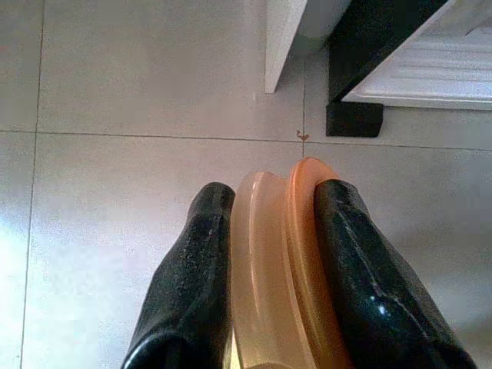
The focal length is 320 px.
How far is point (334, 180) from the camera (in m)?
0.093
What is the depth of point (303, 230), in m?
0.081
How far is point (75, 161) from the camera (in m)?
0.682
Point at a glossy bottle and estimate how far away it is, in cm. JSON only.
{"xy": [374, 310], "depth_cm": 5.6}
